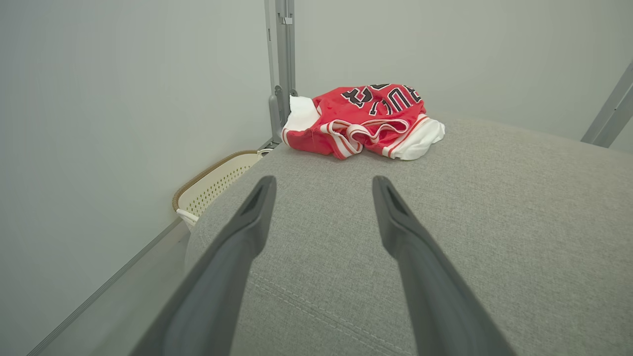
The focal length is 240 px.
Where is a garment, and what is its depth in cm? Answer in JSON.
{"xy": [366, 105], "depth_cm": 43.4}
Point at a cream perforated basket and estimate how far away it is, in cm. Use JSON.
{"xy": [203, 188], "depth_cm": 65.7}
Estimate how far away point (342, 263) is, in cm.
22.5
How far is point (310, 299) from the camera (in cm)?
21.1
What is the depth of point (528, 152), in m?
0.36
